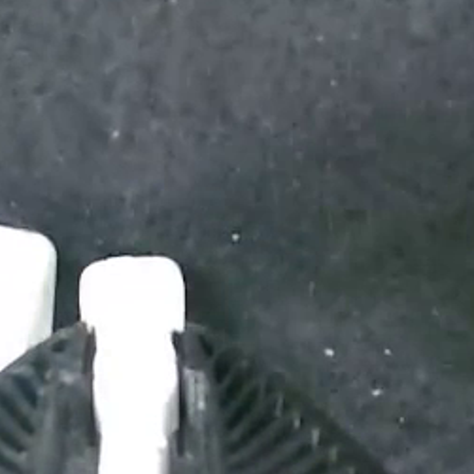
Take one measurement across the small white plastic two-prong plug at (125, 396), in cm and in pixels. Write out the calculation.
Real span: about 1.2 cm
Opposite edges: (93, 396), (178, 396)
Apparent span = 178 - 93 = 85 px
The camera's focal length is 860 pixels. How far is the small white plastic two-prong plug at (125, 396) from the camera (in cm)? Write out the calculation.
Distance = focal length * real span / apparent span = 860 * 1.2 / 85 = 12.1 cm
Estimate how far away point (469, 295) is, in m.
0.129
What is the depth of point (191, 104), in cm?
11.9
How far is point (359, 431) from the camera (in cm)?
14.3
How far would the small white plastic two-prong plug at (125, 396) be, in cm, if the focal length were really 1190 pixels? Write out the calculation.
Distance = focal length * real span / apparent span = 1190 * 1.2 / 85 = 16.8 cm
